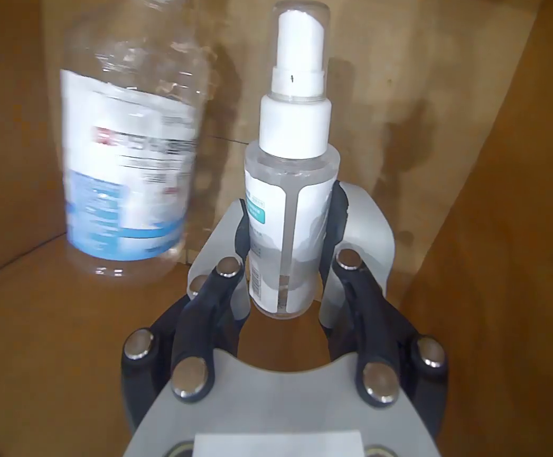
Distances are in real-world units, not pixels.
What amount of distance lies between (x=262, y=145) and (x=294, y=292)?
0.069 m

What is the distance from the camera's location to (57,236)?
0.683 feet

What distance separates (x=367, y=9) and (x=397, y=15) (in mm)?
16

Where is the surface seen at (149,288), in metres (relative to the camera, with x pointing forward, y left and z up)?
(0.192, 0.093, -0.043)

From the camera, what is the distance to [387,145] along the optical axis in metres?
0.141

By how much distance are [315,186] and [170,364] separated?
71 mm

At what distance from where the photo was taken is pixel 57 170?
19.1cm

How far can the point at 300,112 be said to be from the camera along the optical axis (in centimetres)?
8.1

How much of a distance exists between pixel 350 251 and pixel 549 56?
12.5 cm

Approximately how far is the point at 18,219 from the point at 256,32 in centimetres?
19.6

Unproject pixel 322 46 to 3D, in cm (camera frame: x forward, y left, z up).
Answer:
(7.5, -1.5, 5.9)

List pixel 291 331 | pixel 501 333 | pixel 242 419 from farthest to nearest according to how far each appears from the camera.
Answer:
1. pixel 291 331
2. pixel 501 333
3. pixel 242 419

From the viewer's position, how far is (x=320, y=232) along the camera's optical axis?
109 mm

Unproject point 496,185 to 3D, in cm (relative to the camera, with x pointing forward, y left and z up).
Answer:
(11.4, -11.1, 2.1)

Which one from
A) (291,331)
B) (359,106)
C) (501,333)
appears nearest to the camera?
(501,333)

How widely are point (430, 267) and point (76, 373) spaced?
0.216 metres

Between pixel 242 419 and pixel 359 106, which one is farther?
pixel 359 106

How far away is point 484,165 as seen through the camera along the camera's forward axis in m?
0.125

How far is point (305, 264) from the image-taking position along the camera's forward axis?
11.4 cm

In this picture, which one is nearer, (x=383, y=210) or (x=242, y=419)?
(x=242, y=419)

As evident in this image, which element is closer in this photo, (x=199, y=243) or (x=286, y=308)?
(x=286, y=308)

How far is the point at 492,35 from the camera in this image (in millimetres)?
103

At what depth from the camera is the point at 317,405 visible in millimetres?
57
